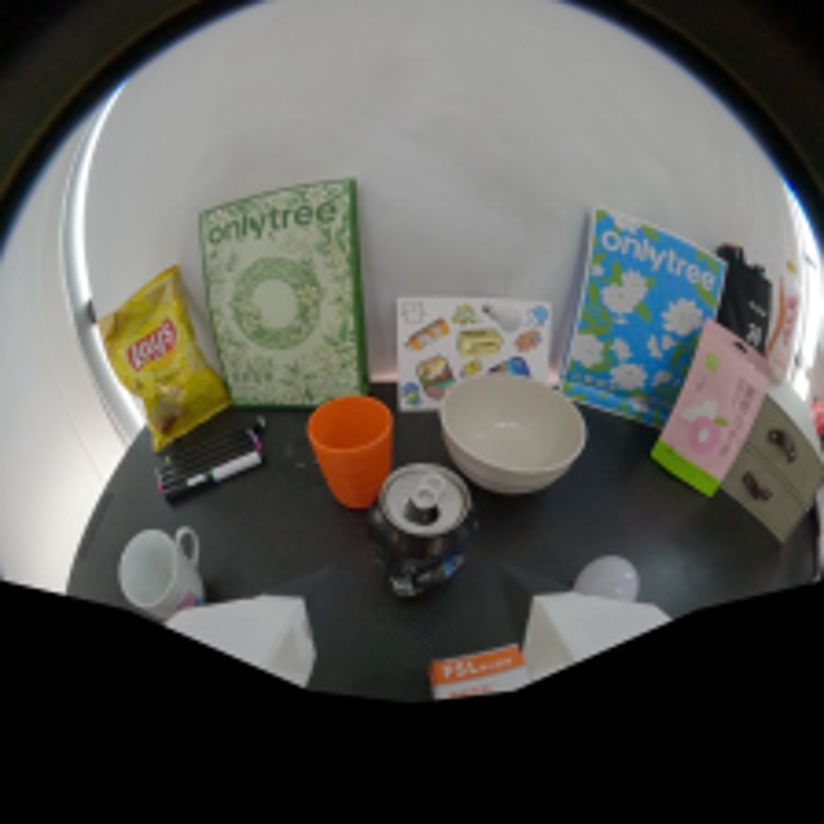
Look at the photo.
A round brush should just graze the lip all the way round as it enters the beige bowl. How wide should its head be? 138 millimeters.
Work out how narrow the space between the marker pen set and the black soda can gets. 195 millimeters.
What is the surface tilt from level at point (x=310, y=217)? 83°.
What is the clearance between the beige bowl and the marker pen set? 207 millimeters.
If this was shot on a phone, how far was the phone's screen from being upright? 39°.
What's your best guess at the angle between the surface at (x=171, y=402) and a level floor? 86°.
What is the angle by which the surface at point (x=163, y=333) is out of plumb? 26°.
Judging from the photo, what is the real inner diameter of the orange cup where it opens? 66 millimeters.
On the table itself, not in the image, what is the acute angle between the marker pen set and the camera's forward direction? 62°.
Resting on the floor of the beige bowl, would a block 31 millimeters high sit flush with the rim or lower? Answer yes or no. Yes.
